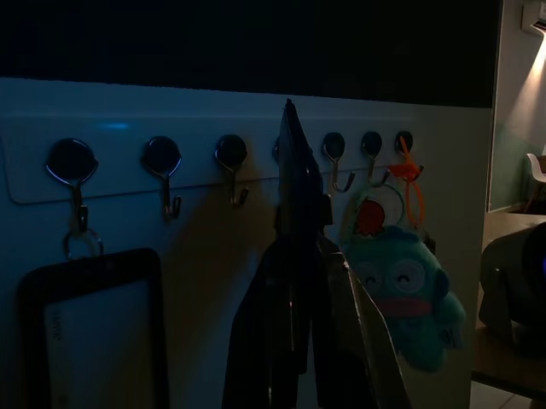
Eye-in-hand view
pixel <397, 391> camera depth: 6 centimeters
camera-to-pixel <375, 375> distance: 6 centimeters
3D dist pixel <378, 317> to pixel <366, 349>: 1 centimeter
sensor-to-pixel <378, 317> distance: 7 centimeters
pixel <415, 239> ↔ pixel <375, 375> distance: 22 centimeters
